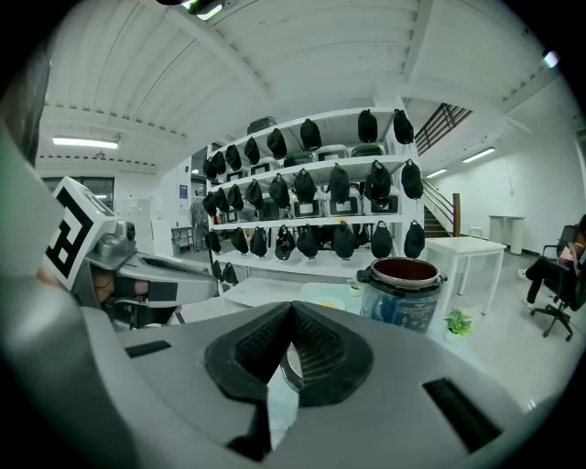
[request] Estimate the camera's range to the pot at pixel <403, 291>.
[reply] Its depth is about 11.0 inches.
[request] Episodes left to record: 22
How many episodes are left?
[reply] 22 episodes
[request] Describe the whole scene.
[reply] A wide-angle view shows a bright white room with rows of black bags hanging from shelves. A grey gripper with dark jaws fills the foreground, near a large open pot and a small green plant. On the right are a white table, a staircase and a person sitting in a black office chair.
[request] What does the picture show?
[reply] A gripper's dark jaws point towards a large open pot and a small plant, with white shelves of black bags behind them.
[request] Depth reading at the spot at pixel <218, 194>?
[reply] The depth is 50.5 inches.
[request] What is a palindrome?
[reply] A palindrome is a word or phrase that reads the same forwards and backwards.
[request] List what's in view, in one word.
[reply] Bags
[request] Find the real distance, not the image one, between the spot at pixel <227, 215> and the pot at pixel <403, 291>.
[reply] Roughly 66.8 inches.
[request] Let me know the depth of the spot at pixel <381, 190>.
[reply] I'd say 31.2 inches.
